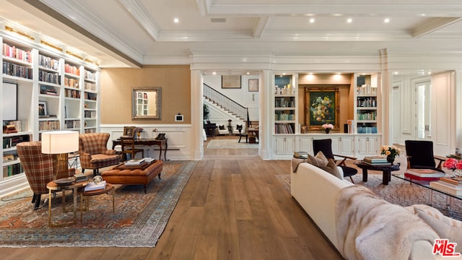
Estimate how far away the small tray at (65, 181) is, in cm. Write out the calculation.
Edges: (55, 183), (75, 180)
Actual size: about 25.4 cm
Size in the image = sqrt((75 - 55)^2 + (183 - 180)^2) = 20 px
Focal length: about 250 px
Depth = focal length * actual size / size in the image = 250 * 25.4 / 20 = 317.5 cm
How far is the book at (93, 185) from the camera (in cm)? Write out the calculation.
Edges: (84, 187), (106, 184)
Actual size: about 28.0 cm
Size in the image = sqrt((106 - 84)^2 + (187 - 184)^2) = 22 px
Depth = focal length * actual size / size in the image = 250 * 28.0 / 22 = 318.2 cm
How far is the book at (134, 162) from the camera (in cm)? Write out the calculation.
Edges: (124, 163), (144, 161)
Actual size: about 36.8 cm
Size in the image = sqrt((144 - 124)^2 + (163 - 161)^2) = 20 px
Depth = focal length * actual size / size in the image = 250 * 36.8 / 20 = 460.0 cm
